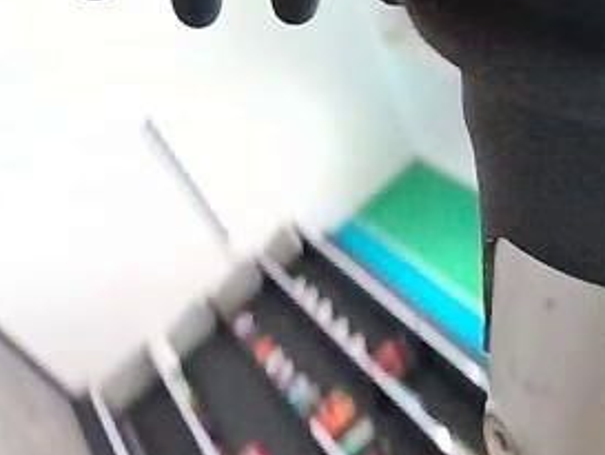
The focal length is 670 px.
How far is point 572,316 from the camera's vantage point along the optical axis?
3.71 inches

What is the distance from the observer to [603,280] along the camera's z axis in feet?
0.286

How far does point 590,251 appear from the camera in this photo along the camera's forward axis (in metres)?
0.085

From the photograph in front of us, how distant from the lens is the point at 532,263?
0.304 ft

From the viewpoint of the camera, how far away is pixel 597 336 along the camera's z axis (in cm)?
9.4

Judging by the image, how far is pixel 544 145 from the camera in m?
0.079

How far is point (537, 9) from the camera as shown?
2.64 inches
